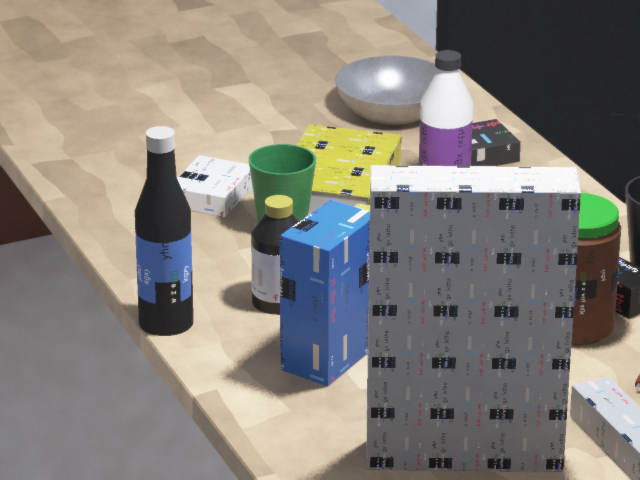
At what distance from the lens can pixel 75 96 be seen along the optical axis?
311.0 cm

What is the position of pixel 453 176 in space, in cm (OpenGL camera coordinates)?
(12.5, 6.0, -222.8)

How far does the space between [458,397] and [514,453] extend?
86mm

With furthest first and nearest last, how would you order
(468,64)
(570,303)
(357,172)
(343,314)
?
(468,64) > (357,172) > (343,314) > (570,303)

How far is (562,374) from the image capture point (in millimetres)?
2295

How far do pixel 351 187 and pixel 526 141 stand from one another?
29.8 cm

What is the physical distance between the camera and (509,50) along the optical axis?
12.906 feet

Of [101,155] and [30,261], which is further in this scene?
[30,261]

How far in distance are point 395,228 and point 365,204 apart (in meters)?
0.578

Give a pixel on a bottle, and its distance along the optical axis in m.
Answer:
(163, 242), 2.521 m

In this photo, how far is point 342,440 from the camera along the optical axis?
7.868 ft

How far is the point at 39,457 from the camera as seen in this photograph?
11.425ft

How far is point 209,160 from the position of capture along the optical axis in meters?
2.888

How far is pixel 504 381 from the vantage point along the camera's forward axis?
2.300 meters

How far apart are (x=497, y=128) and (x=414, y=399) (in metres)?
0.728

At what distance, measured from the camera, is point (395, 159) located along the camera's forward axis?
2.917 meters

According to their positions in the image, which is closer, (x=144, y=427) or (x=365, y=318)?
(x=365, y=318)

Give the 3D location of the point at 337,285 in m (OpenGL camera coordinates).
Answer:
(0.018, -0.047, -2.445)
